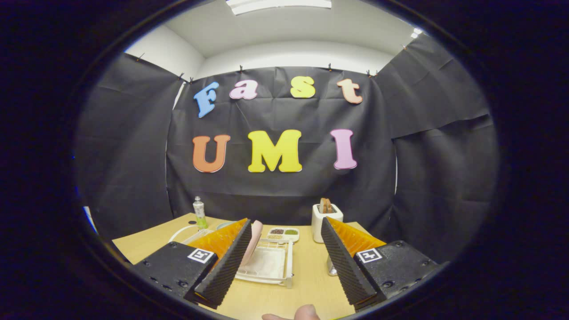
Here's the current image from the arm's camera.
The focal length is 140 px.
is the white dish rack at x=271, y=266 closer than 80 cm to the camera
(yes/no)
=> yes
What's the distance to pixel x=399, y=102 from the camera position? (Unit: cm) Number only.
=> 71.4
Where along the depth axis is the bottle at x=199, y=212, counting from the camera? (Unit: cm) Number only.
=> 61.3
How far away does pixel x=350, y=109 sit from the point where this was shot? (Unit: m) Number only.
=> 0.968
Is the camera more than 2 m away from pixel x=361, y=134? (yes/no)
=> no
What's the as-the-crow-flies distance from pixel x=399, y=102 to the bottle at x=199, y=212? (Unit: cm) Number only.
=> 153.4
